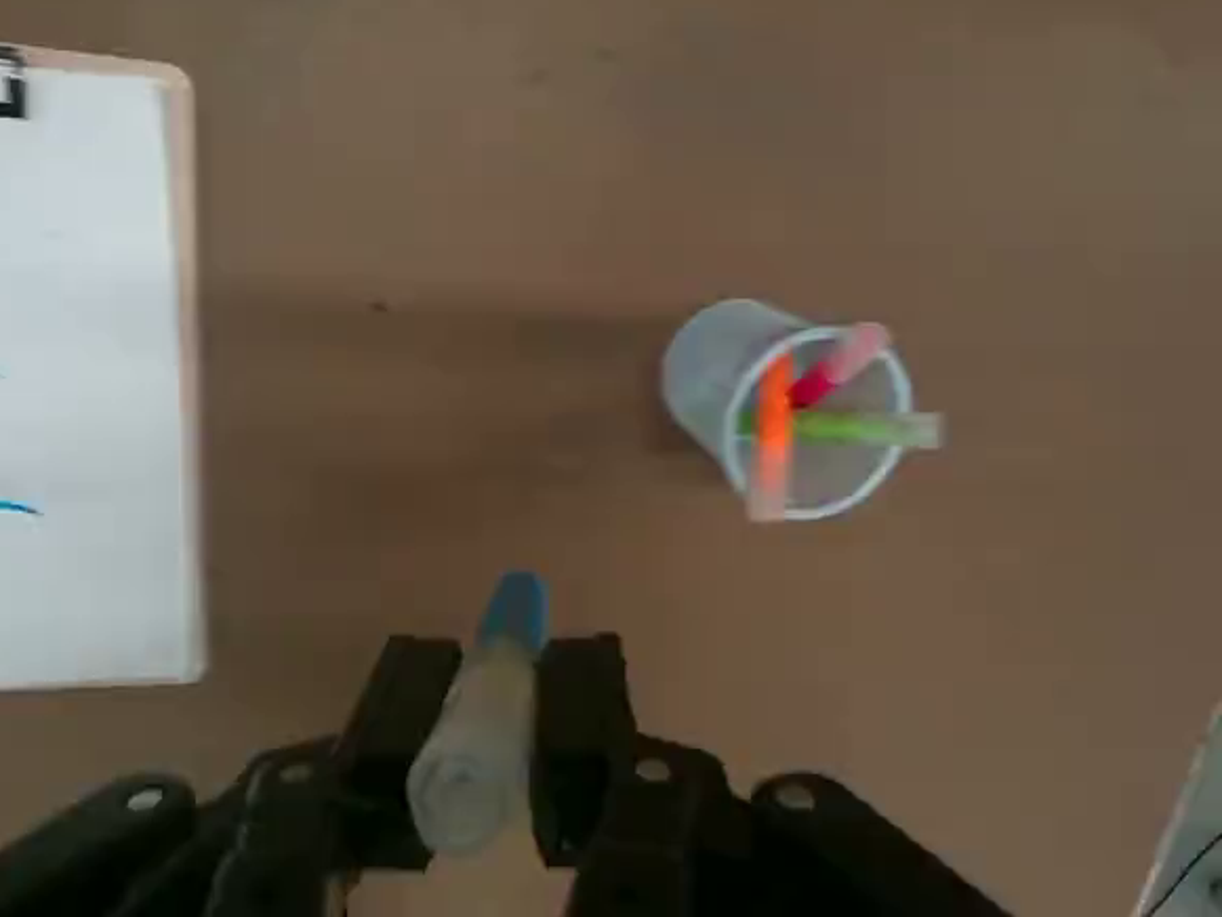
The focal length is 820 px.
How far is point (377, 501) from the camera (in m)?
0.427
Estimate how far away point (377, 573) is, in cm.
44.0
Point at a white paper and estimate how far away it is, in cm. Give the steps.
Location: (24, 329)
Edges: (42, 49), (42, 688)
Apparent span = 688 - 49 = 639 px
Physical span ≈ 31.0 cm
Depth = focal length * physical span / apparent span = 820 * 31.0 / 639 = 39.8 cm
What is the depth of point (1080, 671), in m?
0.572
